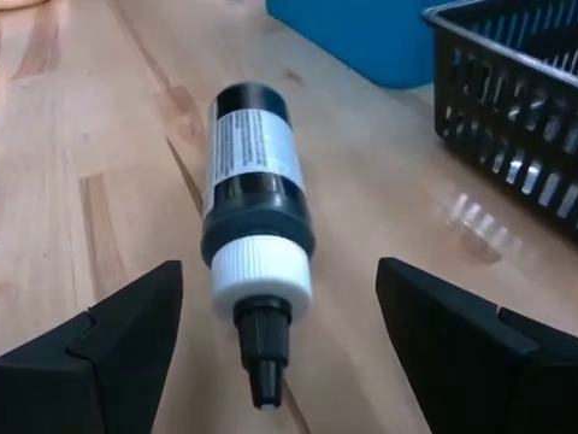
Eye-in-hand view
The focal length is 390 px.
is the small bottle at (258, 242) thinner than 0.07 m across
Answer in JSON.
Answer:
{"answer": true}
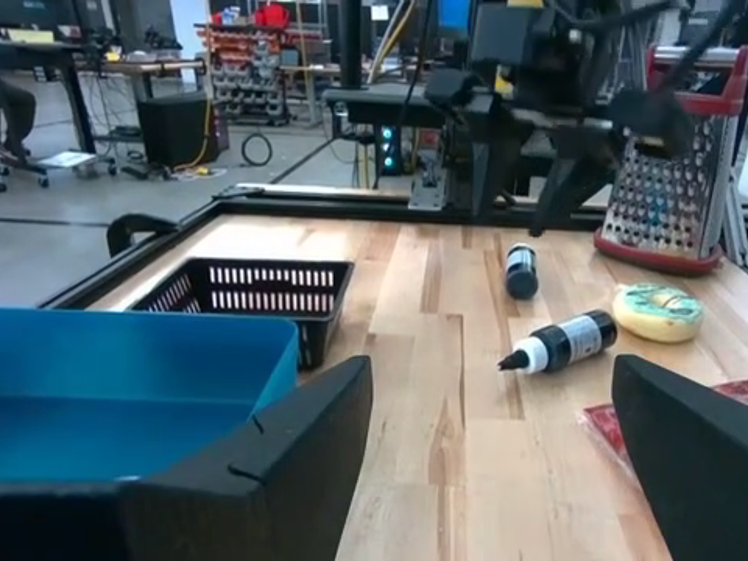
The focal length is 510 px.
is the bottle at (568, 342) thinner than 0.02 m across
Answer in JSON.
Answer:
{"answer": false}
